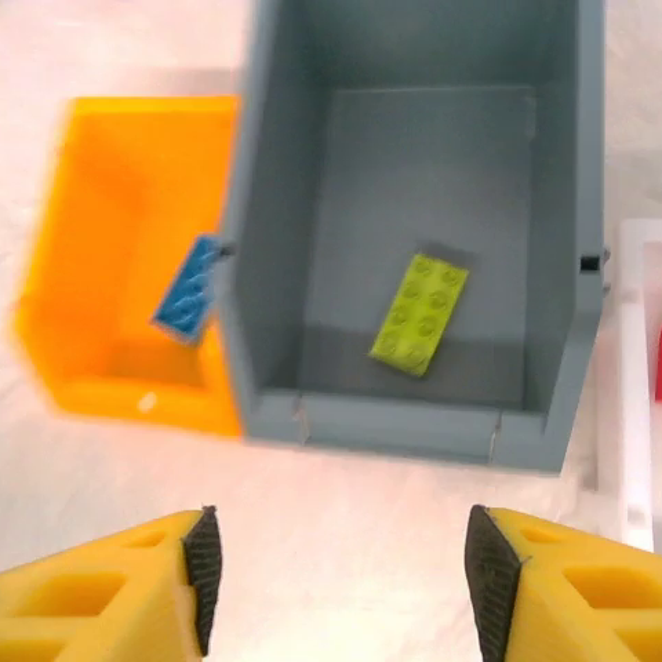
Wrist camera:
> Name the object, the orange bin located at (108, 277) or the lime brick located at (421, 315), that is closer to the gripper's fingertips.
lime brick
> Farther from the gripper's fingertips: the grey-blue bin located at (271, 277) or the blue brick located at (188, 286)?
blue brick
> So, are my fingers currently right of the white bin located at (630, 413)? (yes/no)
No.
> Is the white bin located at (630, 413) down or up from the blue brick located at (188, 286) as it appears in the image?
down
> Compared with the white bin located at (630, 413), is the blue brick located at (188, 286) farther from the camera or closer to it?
farther
